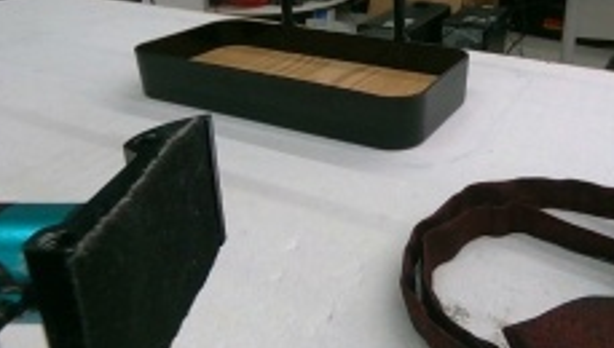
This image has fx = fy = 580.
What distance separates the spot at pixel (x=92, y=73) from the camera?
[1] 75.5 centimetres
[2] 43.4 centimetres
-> [2]
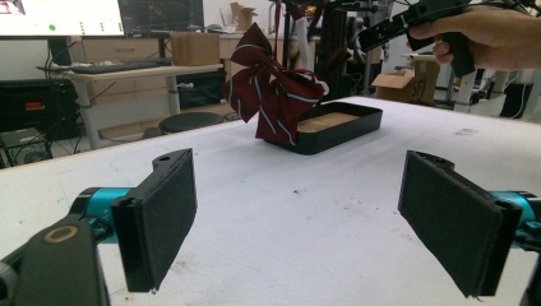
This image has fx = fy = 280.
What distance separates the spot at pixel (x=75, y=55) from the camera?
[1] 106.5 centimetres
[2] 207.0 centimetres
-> [2]
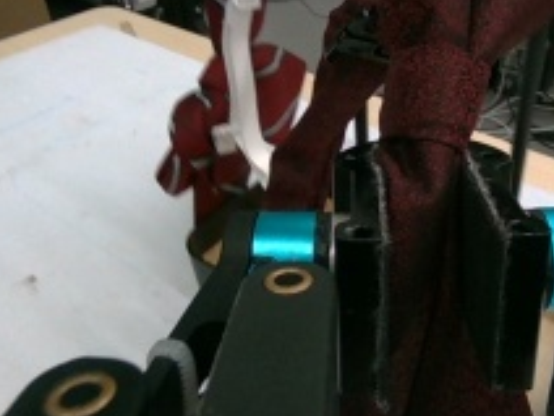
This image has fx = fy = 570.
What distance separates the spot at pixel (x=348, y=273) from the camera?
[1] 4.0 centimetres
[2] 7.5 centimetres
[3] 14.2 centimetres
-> [2]
